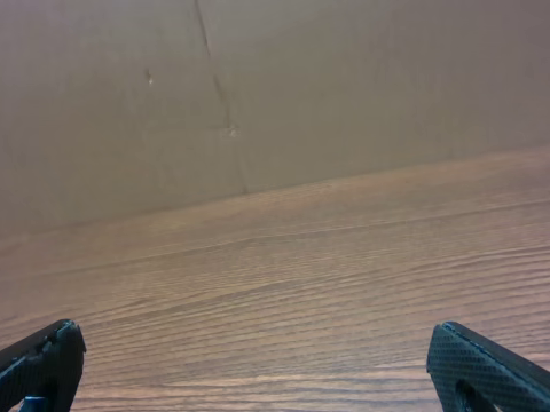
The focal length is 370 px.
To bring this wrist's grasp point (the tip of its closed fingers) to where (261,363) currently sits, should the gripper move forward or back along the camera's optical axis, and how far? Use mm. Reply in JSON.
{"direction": "forward", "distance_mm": 226}

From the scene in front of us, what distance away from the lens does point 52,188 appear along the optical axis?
654mm

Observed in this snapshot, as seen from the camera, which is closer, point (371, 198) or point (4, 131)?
point (371, 198)

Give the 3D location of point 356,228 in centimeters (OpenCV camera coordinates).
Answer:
(10.4, 2.9, 48.1)

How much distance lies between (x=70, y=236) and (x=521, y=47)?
766mm

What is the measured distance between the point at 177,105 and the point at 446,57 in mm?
401

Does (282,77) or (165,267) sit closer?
(165,267)

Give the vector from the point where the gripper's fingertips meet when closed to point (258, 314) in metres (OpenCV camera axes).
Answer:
(-0.012, 0.075, 0.281)

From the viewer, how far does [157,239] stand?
22.33 inches

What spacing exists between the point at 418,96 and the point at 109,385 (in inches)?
21.21

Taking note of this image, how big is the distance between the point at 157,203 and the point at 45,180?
208 mm

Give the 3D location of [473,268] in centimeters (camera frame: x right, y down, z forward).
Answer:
(19.4, 6.1, 37.2)

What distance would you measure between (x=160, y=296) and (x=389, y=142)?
16.10 inches

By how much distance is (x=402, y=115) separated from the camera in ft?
1.878

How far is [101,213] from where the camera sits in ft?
2.216

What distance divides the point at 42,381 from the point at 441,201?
49.6cm

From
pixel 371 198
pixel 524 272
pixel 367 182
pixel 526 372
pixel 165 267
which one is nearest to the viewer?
pixel 526 372

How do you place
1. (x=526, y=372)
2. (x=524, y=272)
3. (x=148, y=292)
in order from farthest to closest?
(x=148, y=292), (x=524, y=272), (x=526, y=372)

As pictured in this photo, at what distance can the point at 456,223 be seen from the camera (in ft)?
1.460

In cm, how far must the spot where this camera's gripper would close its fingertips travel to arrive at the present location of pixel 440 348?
4.6

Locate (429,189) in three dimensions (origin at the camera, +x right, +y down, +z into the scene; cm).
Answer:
(21.5, -2.3, 53.1)

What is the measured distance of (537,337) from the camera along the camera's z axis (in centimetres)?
29.2

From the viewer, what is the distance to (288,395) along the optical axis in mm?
288

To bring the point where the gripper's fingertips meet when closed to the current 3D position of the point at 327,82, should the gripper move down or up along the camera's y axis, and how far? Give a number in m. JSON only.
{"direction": "up", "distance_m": 0.217}

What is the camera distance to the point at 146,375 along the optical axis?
13.05 inches

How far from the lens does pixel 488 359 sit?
7.4 cm

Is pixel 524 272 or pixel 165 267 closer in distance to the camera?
pixel 524 272
